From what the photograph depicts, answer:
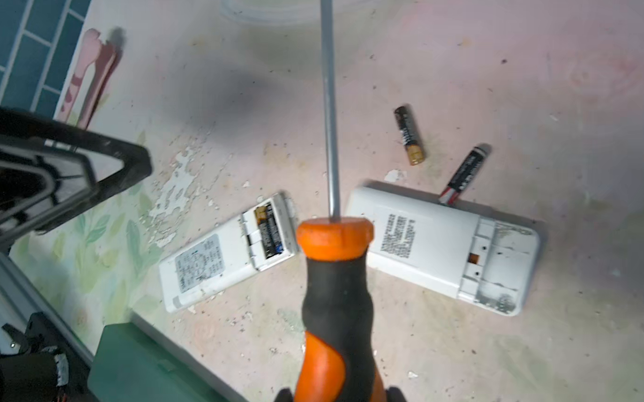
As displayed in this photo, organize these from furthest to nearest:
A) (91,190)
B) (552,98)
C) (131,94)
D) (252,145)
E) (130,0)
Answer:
1. (130,0)
2. (131,94)
3. (252,145)
4. (552,98)
5. (91,190)

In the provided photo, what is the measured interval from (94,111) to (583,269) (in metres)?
0.584

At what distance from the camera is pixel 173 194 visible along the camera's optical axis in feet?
1.204

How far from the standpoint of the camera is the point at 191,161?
0.362 metres

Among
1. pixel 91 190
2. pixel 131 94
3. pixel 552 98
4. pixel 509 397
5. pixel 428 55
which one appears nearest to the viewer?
pixel 91 190

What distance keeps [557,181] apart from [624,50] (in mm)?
85

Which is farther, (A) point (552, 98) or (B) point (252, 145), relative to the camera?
(B) point (252, 145)

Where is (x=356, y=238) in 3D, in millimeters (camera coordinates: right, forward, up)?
(8, 71, -8)

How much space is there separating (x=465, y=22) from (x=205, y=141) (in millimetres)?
268

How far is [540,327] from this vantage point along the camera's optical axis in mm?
185

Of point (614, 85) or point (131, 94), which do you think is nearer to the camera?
point (614, 85)

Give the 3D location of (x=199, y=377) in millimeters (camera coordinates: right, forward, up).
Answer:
(-118, 303, -162)

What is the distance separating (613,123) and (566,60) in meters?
0.049

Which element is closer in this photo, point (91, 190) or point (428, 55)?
point (91, 190)

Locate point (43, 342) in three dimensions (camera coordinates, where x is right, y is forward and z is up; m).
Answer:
(-0.365, 0.421, -0.176)

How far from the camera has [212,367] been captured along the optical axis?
0.299 metres

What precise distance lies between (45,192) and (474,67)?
0.861 feet

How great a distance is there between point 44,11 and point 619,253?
778 millimetres

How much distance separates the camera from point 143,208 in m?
0.388

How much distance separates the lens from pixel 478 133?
0.737ft

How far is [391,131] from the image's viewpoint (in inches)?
10.08

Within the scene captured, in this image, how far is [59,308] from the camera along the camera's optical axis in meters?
0.438

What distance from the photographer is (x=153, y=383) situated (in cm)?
29.6
